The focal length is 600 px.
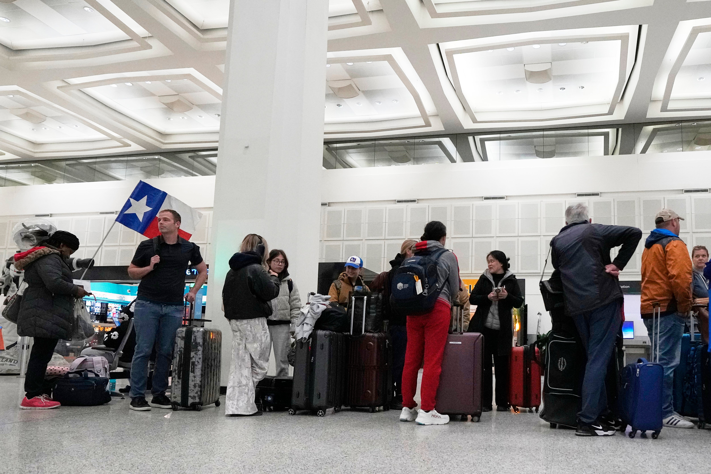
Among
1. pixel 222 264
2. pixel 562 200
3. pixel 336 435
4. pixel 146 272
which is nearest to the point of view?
pixel 336 435

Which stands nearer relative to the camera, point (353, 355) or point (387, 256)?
point (353, 355)

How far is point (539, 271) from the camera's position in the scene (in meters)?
13.8

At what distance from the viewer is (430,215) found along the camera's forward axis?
48.5 feet

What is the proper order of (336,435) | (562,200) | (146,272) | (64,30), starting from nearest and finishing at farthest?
(336,435) < (146,272) < (64,30) < (562,200)

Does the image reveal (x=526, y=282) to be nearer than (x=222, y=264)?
No

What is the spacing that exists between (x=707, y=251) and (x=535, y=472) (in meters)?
4.03

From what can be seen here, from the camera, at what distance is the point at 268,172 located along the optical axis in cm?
638

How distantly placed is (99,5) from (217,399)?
26.1 ft

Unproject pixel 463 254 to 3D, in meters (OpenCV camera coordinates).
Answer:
(2.59, 0.42, 14.38)

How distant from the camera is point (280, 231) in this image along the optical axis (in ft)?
21.0

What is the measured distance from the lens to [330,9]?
10.8 m

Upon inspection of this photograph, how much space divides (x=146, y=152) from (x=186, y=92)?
14.1 ft

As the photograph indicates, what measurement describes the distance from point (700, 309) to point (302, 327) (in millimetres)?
3361

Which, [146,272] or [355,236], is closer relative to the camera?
[146,272]

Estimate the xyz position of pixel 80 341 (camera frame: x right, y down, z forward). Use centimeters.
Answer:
(-448, 171, 977)

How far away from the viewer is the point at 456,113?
46.2 feet

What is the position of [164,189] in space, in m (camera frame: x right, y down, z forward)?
(-5.42, -1.34, 17.02)

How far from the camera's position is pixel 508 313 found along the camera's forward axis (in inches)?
229

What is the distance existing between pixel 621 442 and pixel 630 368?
0.62 meters

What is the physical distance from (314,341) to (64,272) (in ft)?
7.29

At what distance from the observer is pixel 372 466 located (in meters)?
2.86

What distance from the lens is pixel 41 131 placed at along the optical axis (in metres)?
17.2
